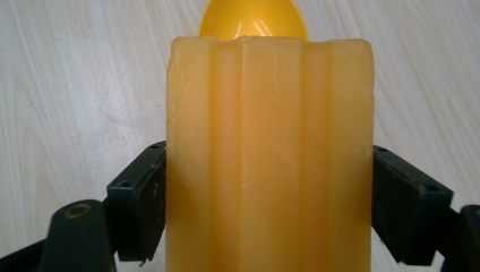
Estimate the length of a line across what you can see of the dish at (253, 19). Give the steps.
Physical size ≈ 7.1 cm
Edges: (202, 19), (302, 19)
Size in pixels = 302 − 202 = 100 px
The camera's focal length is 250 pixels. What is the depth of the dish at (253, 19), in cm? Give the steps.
Distance from the camera = focal length × physical size ÷ size in pixels = 250 × 7.1 ÷ 100 = 17.8 cm
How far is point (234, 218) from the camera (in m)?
0.077
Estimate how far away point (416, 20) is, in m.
0.234
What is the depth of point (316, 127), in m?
0.077
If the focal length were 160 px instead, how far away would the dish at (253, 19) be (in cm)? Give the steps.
Distance from the camera = focal length × physical size ÷ size in pixels = 160 × 7.1 ÷ 100 = 11.4 cm
